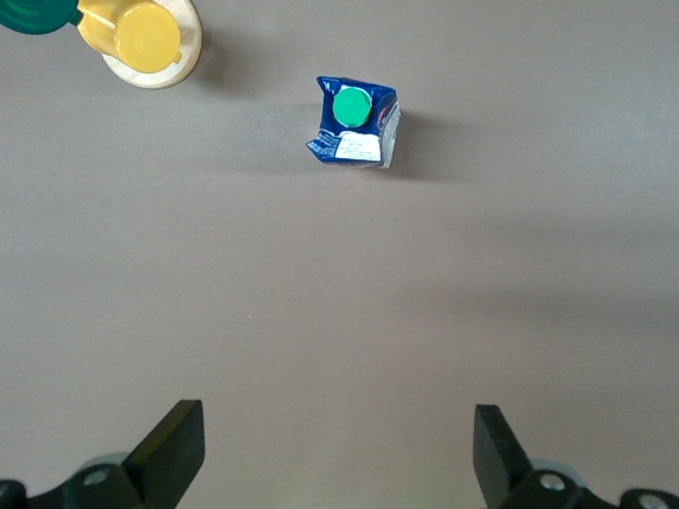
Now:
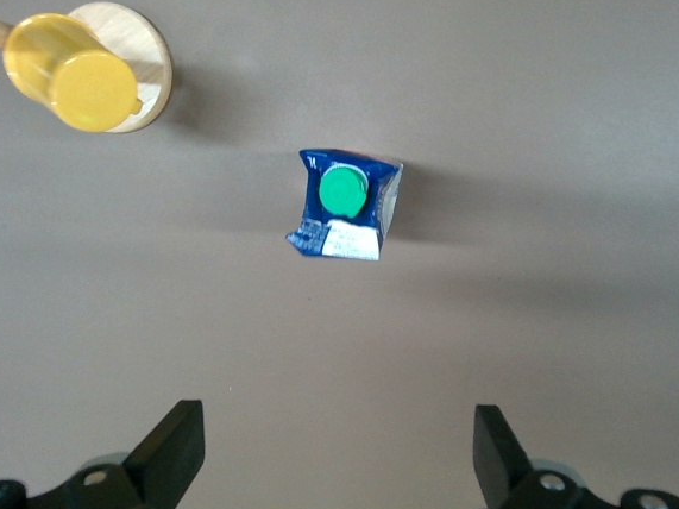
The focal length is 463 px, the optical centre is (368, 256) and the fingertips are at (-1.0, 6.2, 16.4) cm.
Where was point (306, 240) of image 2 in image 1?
[322, 147]
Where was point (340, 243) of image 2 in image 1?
[350, 148]
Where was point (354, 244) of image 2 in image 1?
[361, 148]
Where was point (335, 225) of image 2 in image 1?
[346, 136]
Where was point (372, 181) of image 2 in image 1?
[375, 99]
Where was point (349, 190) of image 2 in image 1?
[356, 104]
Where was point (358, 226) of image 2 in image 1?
[364, 134]
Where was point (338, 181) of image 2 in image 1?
[348, 97]
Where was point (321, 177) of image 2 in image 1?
[334, 97]
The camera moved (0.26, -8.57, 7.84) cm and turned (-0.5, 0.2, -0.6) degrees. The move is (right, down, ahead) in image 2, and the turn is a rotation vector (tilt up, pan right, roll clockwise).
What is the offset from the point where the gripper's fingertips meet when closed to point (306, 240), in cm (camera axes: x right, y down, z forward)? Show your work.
Same point in image 1: (322, 147)
Lens distortion: small
With the camera's turn undone = (322, 147) rotated by (0.5, -0.2, 0.6) degrees = (321, 142)
Shift in y = 142 − 240 = -98 px
Pixels from centre = 142 − 256 = -114 px
Depth = (focal length × move down − pixels from centre × move ahead) ÷ shift = (463 × (-8.57) − (-114) × 7.84) ÷ (-98) = (-3967.91 − (-893.76)) ÷ (-98) = -3074.15 ÷ (-98) = 31.4 cm
Right of the camera = (x − centre x) × depth ÷ focal length = (306 − 368) × 31.4 ÷ 463 = -4.2 cm
Down from the camera = (y − centre y) × depth ÷ focal length = (240 − 256) × 31.4 ÷ 463 = -1.1 cm
From the fingertips = (right, down, depth) − fingertips = (-4.2, -1.1, 31.4) − (-1.0, 6.2, 16.4) = (-3.2, -7.3, 15.0) cm
Between the fingers? no
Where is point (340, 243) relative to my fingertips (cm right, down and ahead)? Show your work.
Same point in image 1: (350, 148)
Lens distortion: small
With the camera's turn undone = (350, 148) rotated by (0.5, -0.2, 0.6) degrees = (349, 144)
Shift in y = 144 − 243 = -99 px
Pixels from centre = 144 − 256 = -112 px
Depth = (focal length × move down − pixels from centre × move ahead) ÷ shift = (463 × (-8.57) − (-112) × 7.84) ÷ (-99) = (-3967.91 − (-878.08)) ÷ (-99) = -3089.83 ÷ (-99) = 31.2 cm
Right of the camera = (x − centre x) × depth ÷ focal length = (340 − 368) × 31.2 ÷ 463 = -1.9 cm
Down from the camera = (y − centre y) × depth ÷ focal length = (243 − 256) × 31.2 ÷ 463 = -0.9 cm
From the fingertips = (right, down, depth) − fingertips = (-1.9, -0.9, 31.2) − (-1.0, 6.2, 16.4) = (-0.9, -7.1, 14.8) cm
Between the fingers? no
